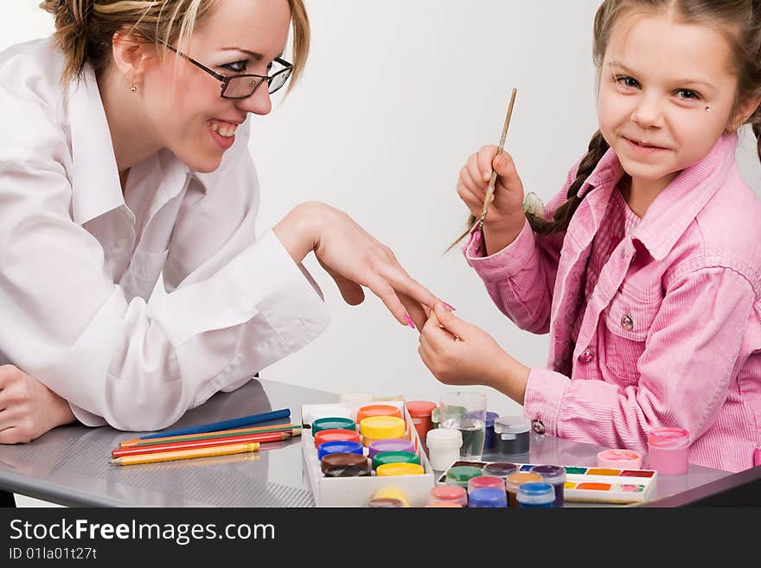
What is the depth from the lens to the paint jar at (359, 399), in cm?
223.7
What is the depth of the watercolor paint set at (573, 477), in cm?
201.5
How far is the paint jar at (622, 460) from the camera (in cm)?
207.6
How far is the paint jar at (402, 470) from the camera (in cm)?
200.3
